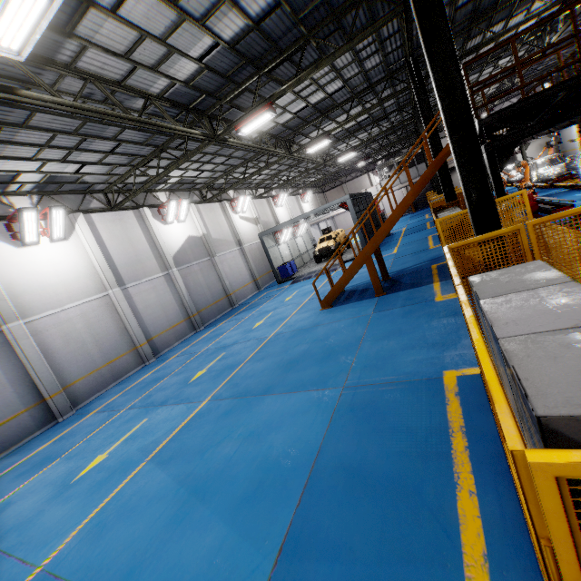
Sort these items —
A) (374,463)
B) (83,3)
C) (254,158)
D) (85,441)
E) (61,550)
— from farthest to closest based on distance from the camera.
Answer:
1. (254,158)
2. (85,441)
3. (83,3)
4. (61,550)
5. (374,463)

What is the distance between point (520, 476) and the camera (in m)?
1.06

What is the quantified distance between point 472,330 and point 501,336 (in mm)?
155

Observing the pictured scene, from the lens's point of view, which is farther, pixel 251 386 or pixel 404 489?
pixel 251 386

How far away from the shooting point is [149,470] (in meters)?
5.85

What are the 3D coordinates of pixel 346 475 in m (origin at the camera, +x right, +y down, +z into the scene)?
(0.76, 2.52, 3.97)

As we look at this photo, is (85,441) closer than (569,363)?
No

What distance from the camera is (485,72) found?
21578 millimetres

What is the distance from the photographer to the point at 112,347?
44.9ft

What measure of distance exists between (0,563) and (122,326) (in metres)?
10.4

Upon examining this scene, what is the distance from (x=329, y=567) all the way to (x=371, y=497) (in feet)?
2.85

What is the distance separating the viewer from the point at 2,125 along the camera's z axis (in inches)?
322

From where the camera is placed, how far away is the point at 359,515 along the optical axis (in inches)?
133

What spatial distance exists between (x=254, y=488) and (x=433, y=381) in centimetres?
343

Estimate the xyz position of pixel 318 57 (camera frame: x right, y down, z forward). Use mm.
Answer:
(1063, -8942, 11156)

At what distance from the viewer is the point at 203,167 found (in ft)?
58.9

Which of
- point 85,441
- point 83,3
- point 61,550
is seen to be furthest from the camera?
point 85,441

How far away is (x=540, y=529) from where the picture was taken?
1.10 meters

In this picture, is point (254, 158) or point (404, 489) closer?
point (404, 489)

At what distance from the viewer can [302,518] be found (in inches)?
142

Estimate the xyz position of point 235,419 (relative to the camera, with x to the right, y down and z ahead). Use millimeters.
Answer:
(-1218, 2868, 6441)

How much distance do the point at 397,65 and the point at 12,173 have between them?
1756 centimetres

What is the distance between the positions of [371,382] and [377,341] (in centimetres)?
180
